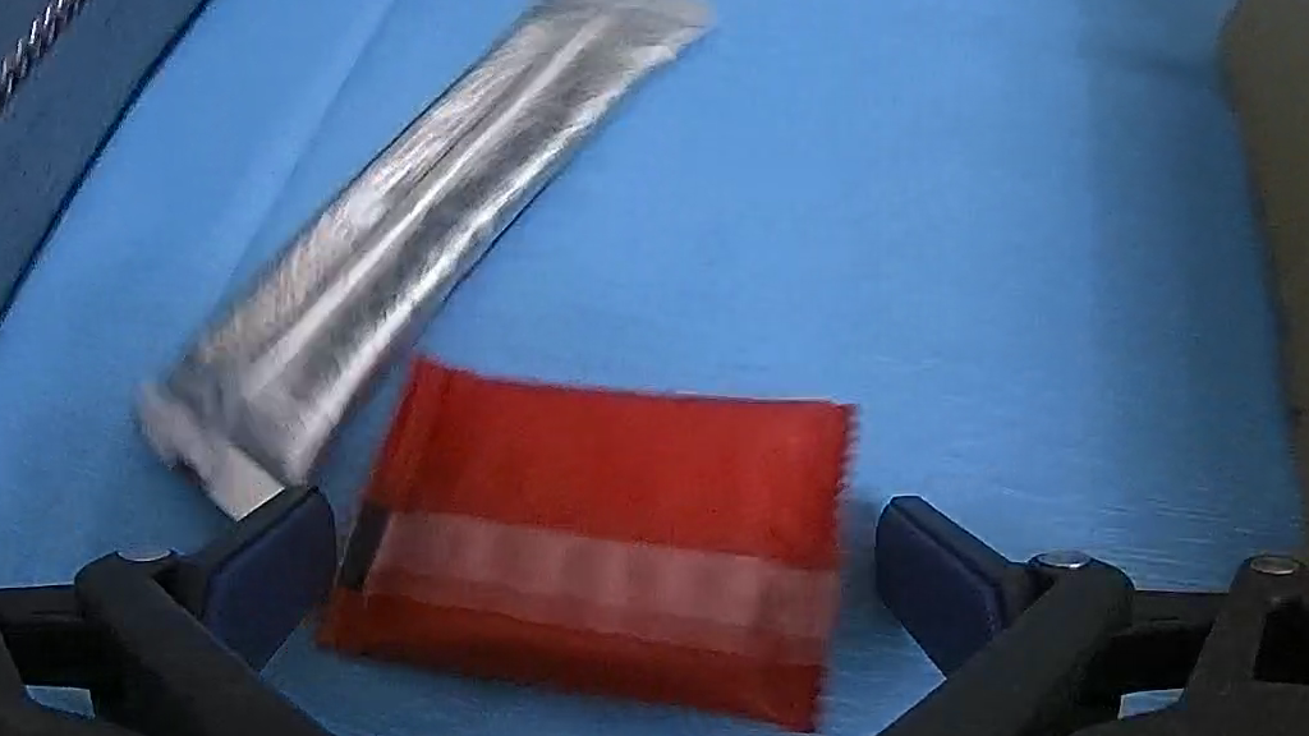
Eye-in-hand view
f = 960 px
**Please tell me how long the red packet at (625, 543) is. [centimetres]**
7.8

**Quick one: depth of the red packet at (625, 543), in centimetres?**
14.7

